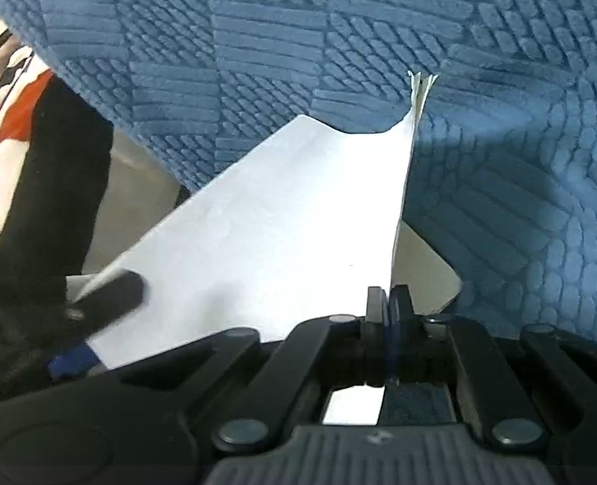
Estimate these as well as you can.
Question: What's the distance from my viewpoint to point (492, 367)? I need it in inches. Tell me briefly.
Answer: Approximately 2.9 in.

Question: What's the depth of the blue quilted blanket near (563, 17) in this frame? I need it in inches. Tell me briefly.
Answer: Roughly 5.8 in.

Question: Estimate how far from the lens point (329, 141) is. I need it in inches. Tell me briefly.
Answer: About 9.8 in.

